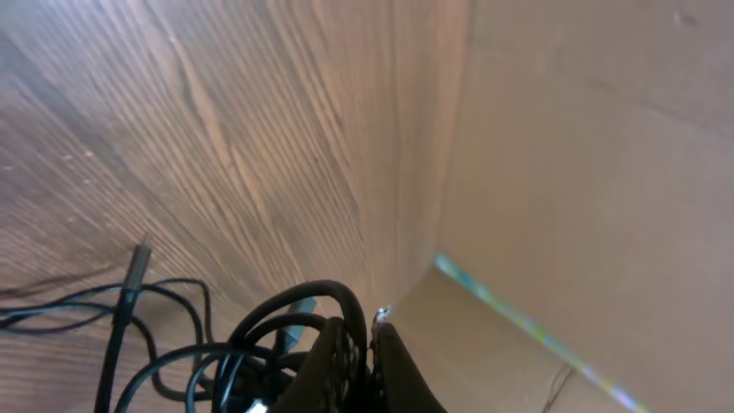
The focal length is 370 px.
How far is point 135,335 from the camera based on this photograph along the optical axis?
1.138ft

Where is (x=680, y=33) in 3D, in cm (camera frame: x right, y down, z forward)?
(31.4, -17.4, 37.1)

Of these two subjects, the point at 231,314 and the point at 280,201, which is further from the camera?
the point at 231,314

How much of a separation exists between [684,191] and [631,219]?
0.305 feet

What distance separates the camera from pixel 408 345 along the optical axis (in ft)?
3.354

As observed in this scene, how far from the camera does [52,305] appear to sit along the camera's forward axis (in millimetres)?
267

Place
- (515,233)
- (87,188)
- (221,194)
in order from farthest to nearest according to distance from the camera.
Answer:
(515,233) → (221,194) → (87,188)

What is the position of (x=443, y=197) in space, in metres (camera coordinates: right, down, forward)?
(0.171, -0.021, 0.853)

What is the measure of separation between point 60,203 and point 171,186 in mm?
71

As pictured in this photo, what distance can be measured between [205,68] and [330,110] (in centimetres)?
14.8

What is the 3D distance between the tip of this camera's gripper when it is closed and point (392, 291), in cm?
88.2

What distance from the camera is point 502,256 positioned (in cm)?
86.8

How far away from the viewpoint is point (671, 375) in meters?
0.735

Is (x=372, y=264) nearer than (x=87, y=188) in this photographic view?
No

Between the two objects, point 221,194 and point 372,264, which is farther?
point 372,264

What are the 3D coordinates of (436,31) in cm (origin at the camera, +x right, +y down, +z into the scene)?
(8.4, -21.8, 46.0)

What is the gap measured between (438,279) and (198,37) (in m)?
0.993

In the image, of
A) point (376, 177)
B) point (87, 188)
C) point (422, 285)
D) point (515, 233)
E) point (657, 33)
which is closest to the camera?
point (87, 188)

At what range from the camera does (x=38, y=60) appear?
0.623 feet

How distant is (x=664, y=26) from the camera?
14.80 inches

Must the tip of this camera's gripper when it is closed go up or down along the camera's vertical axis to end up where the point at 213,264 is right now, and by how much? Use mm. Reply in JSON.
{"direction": "down", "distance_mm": 24}

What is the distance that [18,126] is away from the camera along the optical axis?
198mm

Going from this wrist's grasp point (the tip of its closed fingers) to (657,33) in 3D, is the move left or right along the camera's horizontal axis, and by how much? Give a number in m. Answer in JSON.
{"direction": "right", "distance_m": 0.302}

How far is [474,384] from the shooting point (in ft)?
3.131

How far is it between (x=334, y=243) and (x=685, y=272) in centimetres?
52.8

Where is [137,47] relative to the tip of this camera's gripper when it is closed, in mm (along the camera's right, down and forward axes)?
(-137, -129, 125)

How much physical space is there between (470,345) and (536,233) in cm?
43.4
